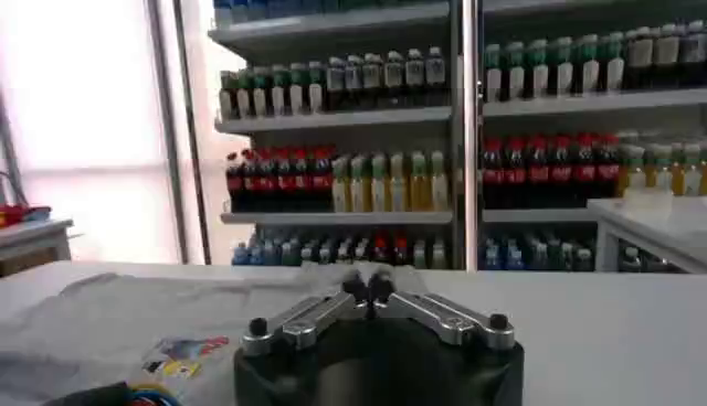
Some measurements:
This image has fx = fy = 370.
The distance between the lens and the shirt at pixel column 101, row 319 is 46.4 centimetres.
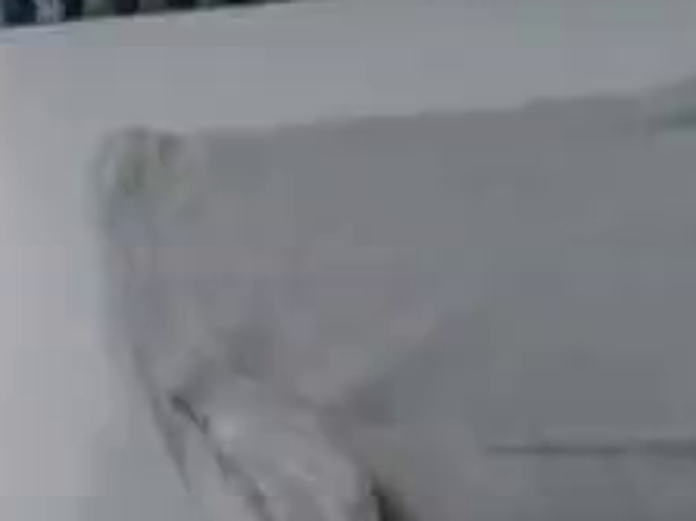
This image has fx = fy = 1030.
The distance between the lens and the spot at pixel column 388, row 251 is 40.4 centimetres.
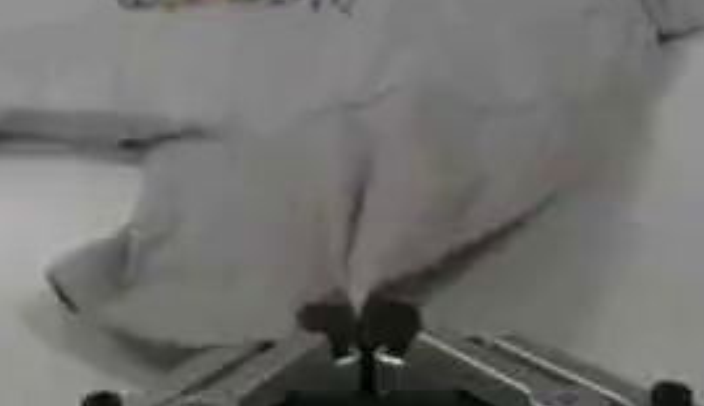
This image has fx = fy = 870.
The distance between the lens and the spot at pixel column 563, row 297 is 27.1 centimetres.
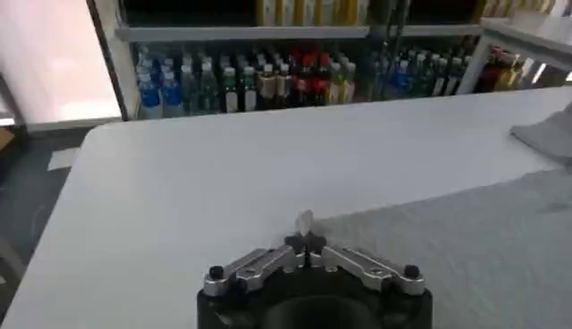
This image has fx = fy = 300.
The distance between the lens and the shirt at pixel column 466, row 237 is 24.8 centimetres.
